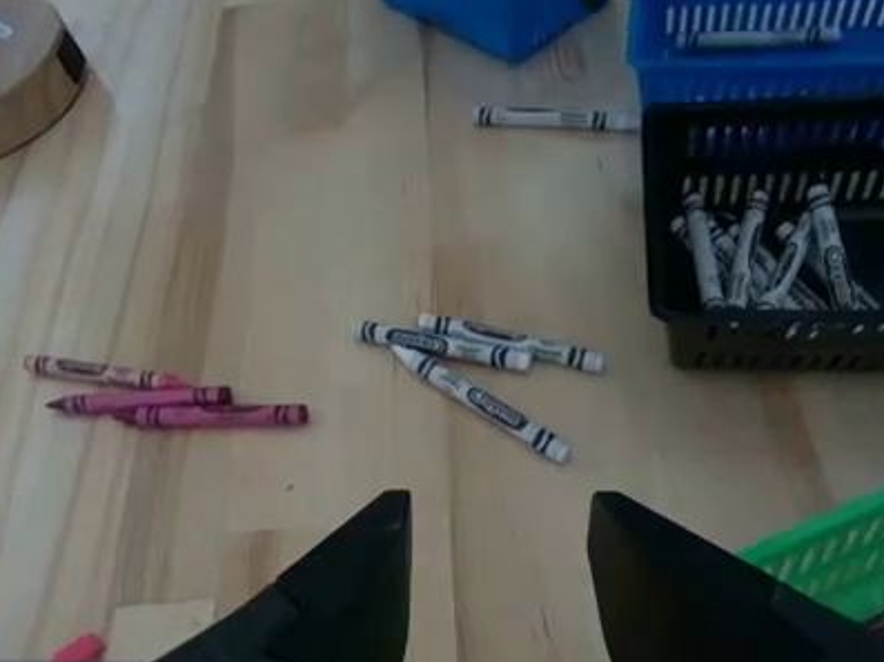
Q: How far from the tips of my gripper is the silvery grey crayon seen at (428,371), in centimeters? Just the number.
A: 20.0
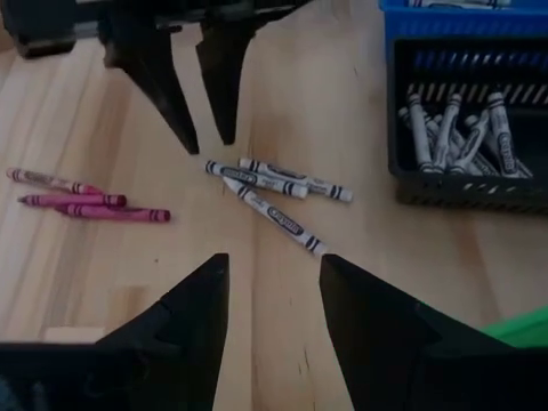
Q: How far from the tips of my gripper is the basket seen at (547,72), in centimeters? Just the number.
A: 24.9
